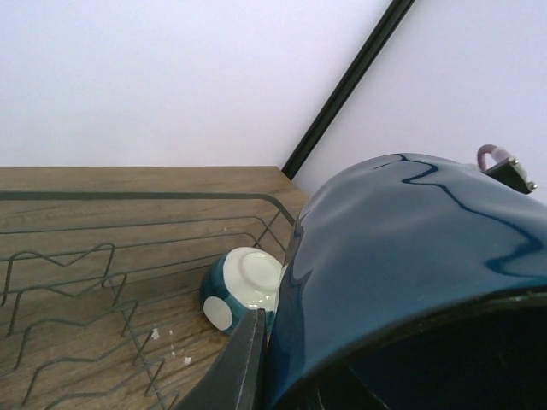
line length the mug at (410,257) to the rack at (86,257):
0.414 m
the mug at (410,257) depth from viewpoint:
0.056 m
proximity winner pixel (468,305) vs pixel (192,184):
Pixel (468,305)
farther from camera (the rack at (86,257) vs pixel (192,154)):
Pixel (192,154)
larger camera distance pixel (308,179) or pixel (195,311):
Pixel (308,179)
